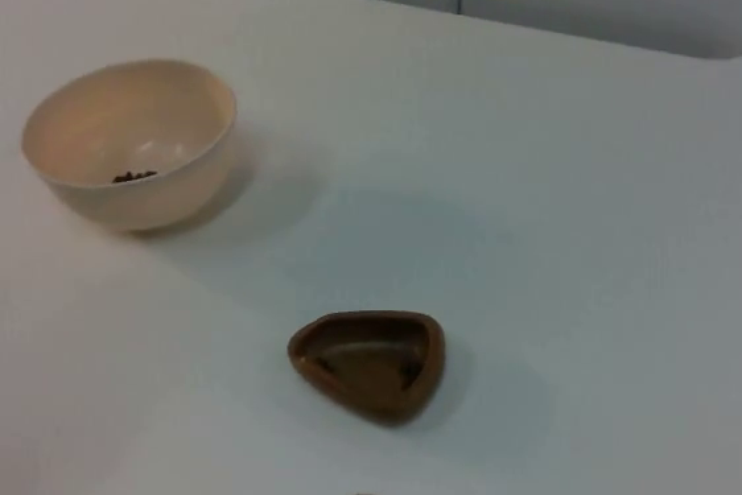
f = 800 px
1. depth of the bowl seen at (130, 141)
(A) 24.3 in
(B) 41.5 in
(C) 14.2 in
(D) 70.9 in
(A) 24.3 in
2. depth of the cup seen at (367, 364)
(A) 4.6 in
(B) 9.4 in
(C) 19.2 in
(C) 19.2 in
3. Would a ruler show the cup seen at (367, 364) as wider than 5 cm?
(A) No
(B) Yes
(B) Yes
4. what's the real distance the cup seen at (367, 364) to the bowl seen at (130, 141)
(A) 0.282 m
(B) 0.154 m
(A) 0.282 m
